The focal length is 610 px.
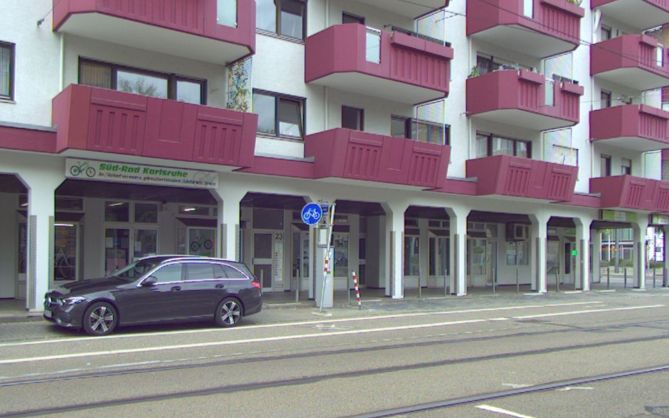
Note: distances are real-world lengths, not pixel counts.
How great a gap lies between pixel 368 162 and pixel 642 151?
1947 centimetres

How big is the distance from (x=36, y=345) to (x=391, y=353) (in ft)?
17.9

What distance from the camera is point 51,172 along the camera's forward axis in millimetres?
13145

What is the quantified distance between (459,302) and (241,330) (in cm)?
937

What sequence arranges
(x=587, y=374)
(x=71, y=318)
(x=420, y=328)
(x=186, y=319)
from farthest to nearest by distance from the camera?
(x=186, y=319)
(x=420, y=328)
(x=71, y=318)
(x=587, y=374)

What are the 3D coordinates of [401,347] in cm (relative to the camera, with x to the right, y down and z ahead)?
(100, 204, 953)

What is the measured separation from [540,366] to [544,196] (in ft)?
60.0

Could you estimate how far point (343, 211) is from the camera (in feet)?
79.9

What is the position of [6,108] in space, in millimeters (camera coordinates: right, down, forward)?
(-7108, -2130, 12527)

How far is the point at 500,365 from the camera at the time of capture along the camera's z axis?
8.26 meters

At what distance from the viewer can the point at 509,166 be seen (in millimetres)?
22387

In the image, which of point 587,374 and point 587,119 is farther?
point 587,119

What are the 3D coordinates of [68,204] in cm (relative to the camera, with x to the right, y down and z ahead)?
(-784, -15, 1712)

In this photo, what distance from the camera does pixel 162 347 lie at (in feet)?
29.4

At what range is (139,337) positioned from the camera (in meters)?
10.2

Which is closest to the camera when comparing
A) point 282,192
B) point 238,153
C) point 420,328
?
point 420,328

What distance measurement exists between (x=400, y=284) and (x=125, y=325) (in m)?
14.4

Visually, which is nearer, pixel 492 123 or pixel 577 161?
pixel 492 123

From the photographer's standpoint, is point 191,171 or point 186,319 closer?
point 186,319

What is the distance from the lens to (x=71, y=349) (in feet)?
28.3

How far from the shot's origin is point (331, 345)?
31.6 ft

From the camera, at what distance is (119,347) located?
8894 mm

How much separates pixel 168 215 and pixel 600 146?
20.0 meters
